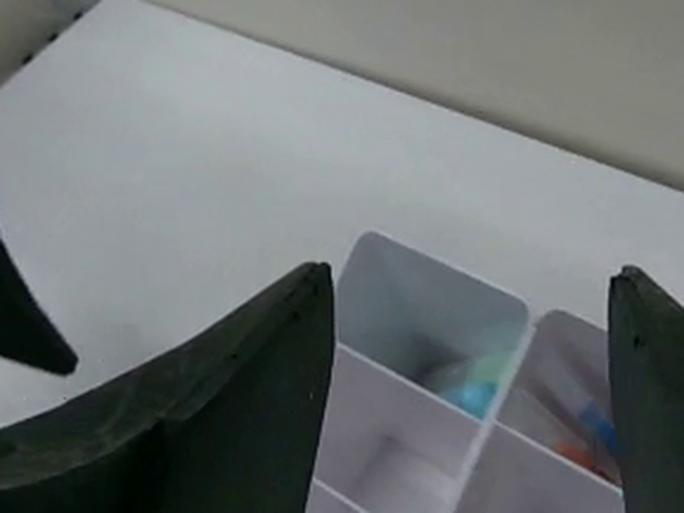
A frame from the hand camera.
Input: Straight-line distance, pixel 164,43 to pixel 365,204 (inches)? Just the number.
Output: 10.7
Input: Which of these is closer to the viewer: pixel 670,91 or pixel 365,204?
Output: pixel 670,91
Input: From pixel 670,91, how far is pixel 581,483 (inches)? Just the number.
Output: 9.0
